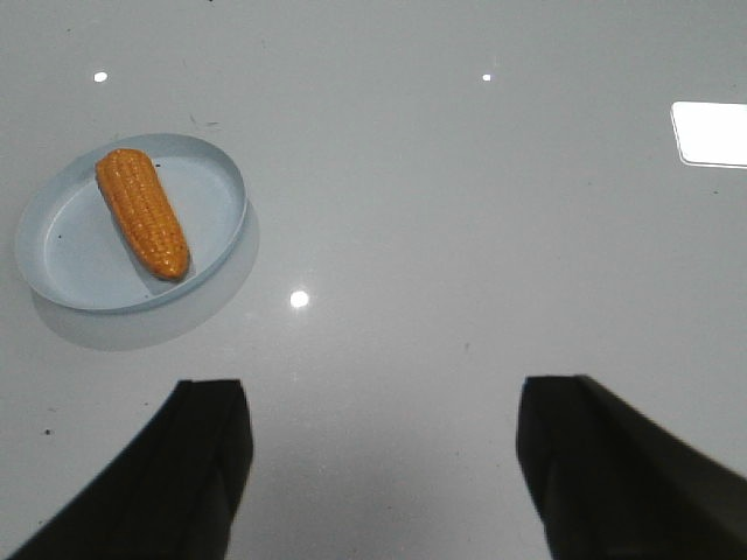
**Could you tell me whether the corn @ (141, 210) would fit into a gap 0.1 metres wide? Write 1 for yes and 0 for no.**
1

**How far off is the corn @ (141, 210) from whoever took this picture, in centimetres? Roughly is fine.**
About 44 centimetres from the camera.

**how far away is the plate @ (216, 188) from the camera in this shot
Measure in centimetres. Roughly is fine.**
Its depth is about 50 centimetres.

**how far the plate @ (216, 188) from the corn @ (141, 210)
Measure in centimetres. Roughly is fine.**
That's roughly 8 centimetres.

